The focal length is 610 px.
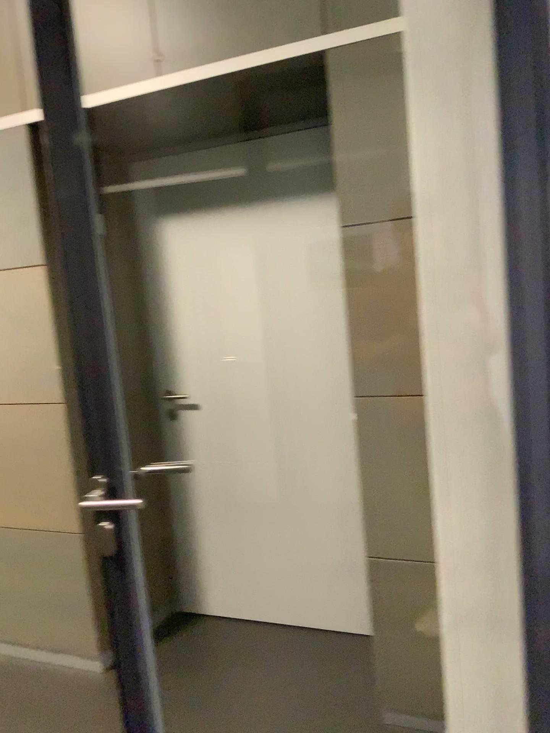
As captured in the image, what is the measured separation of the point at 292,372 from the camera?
2.43 meters

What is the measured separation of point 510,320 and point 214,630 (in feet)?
6.96

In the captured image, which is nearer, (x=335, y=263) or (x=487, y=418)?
(x=487, y=418)

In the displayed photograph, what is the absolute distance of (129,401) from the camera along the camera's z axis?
8.61 ft

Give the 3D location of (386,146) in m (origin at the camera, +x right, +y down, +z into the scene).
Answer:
(0.31, -0.61, 1.71)

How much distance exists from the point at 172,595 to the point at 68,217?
206 centimetres

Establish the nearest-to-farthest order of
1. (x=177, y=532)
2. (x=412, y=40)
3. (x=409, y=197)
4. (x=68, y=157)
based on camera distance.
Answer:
(x=412, y=40)
(x=68, y=157)
(x=409, y=197)
(x=177, y=532)

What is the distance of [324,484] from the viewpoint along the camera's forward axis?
8.03ft

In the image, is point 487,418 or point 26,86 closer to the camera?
point 487,418

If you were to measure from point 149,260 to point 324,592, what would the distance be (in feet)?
5.13

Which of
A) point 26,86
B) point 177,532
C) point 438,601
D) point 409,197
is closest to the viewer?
point 409,197

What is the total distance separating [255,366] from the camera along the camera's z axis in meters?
2.48

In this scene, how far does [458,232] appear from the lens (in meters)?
1.11

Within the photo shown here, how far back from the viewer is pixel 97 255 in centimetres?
236

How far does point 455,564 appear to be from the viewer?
1.21 m

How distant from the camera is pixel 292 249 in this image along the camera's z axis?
7.72 ft

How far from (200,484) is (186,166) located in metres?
1.33

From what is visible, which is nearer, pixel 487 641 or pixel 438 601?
pixel 487 641

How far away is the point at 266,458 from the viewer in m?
2.52

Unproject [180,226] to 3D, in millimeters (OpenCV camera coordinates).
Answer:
(-392, -567, 2506)

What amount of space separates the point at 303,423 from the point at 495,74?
163cm

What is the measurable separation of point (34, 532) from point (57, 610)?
0.32 m

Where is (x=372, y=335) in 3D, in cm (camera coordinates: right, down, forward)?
(29, -9, 182)
